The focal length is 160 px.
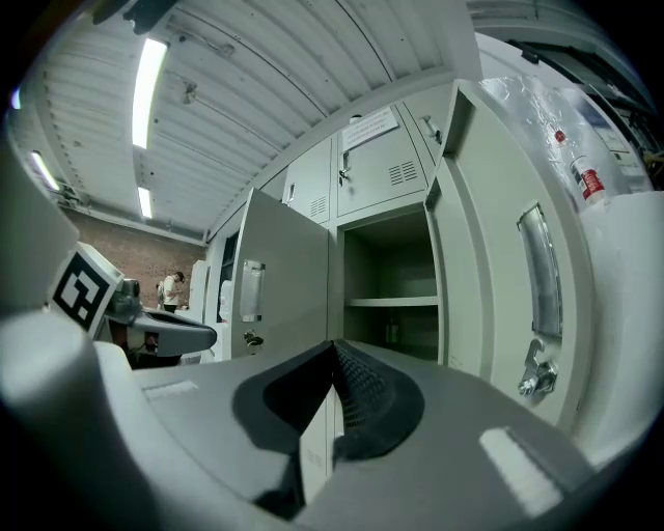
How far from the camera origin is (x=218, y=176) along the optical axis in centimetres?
190.0

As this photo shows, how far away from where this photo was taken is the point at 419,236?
1.800 ft

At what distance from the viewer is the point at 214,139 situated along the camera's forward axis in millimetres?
1291

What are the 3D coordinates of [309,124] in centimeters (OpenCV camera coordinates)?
(-26.3, -147.3, 133.6)

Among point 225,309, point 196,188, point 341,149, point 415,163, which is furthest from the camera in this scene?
point 196,188

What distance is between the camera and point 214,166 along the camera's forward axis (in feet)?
5.550

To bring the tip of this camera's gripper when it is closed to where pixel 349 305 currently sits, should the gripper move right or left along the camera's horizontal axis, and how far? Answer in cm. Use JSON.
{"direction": "right", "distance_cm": 4.7}

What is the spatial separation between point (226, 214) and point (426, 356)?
3679 mm

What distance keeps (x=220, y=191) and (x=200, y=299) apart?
94.17 inches

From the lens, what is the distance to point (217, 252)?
3.260 m

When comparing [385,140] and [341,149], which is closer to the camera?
[385,140]

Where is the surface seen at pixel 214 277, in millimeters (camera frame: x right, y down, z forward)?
(-2803, 330, 3127)

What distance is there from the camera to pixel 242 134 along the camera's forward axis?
132.7 cm

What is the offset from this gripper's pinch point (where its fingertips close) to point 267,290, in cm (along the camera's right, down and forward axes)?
(-12.0, -0.1, 17.2)

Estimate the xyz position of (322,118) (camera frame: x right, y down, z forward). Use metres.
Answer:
(-0.127, -1.490, 1.271)

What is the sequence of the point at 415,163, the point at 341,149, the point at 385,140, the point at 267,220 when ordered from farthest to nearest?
the point at 341,149, the point at 385,140, the point at 415,163, the point at 267,220

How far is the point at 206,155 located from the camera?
1.476 meters

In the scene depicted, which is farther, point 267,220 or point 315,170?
point 315,170

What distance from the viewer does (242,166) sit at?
1.809 metres

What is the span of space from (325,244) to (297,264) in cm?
12.8

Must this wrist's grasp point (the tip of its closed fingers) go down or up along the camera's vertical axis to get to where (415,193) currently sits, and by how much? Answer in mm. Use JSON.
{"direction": "up", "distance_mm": 217}

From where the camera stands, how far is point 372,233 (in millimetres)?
511

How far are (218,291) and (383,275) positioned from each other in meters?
3.854

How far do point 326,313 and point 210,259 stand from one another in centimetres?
418.4

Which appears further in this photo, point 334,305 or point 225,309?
point 225,309

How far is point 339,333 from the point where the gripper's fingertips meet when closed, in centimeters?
31.5

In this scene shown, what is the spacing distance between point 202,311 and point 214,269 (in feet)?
3.340
